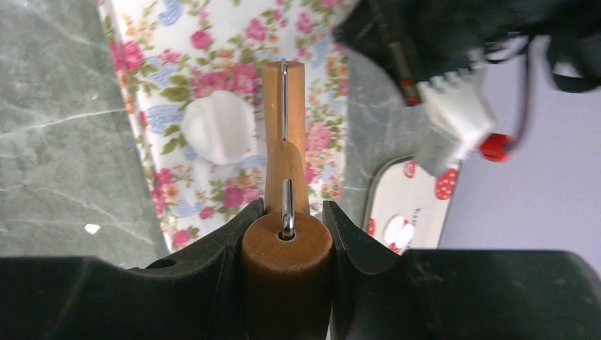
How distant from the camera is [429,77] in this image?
0.746 ft

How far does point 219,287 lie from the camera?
0.076 m

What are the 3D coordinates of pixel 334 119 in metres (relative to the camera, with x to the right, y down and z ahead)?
(0.033, -0.057, 0.356)

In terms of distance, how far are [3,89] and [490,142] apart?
330mm

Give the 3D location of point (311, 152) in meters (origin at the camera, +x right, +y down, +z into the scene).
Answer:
(0.006, -0.018, 0.354)

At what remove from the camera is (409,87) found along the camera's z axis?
0.762 ft

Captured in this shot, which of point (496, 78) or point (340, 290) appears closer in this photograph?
point (340, 290)

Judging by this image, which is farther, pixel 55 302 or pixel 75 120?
pixel 75 120

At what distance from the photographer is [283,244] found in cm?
9.8

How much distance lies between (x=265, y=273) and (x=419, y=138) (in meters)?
0.461

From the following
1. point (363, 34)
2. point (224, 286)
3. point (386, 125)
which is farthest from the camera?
point (386, 125)

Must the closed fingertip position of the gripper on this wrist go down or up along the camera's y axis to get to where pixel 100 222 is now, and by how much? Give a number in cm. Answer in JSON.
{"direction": "down", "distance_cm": 2.4}

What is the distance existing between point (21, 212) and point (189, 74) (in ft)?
0.495

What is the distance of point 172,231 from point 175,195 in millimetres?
36

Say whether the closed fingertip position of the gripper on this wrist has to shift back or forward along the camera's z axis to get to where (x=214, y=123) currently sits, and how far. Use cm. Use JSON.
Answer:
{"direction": "forward", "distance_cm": 12.3}

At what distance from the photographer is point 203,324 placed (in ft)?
0.216

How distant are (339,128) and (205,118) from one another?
0.159 metres

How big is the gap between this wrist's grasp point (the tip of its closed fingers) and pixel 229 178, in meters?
0.167

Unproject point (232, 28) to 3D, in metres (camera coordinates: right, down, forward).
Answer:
(-0.060, -0.115, 0.252)

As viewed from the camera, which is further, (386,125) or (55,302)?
(386,125)

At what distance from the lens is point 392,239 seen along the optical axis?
54.4 cm

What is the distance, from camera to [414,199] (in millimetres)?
552

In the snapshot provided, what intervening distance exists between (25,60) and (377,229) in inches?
18.12

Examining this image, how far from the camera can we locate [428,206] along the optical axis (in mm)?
597

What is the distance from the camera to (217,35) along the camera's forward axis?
0.246 metres

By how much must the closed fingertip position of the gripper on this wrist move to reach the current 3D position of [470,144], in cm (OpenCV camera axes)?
(12.8, -3.6, 7.7)

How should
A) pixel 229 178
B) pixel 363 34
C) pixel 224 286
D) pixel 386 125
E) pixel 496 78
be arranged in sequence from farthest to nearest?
1. pixel 496 78
2. pixel 386 125
3. pixel 229 178
4. pixel 363 34
5. pixel 224 286
